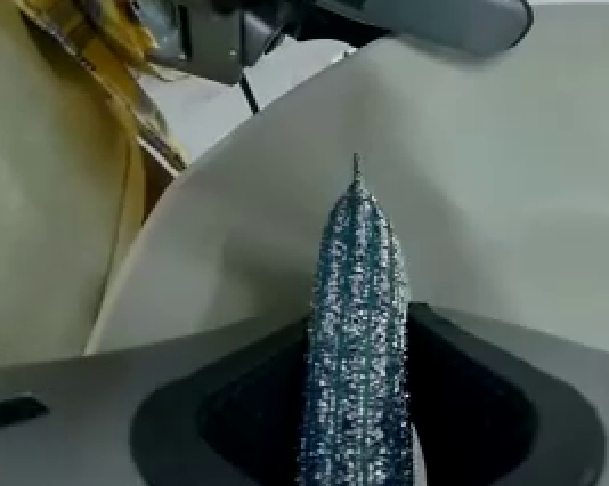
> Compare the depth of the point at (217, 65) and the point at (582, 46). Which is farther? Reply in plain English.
Probably the point at (217, 65).
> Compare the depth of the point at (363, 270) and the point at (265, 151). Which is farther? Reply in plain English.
Probably the point at (265, 151).
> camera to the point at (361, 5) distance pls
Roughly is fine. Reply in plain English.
4 inches from the camera.
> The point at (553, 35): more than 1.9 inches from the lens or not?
yes
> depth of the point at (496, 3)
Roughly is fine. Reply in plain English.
Estimated at 3 inches.
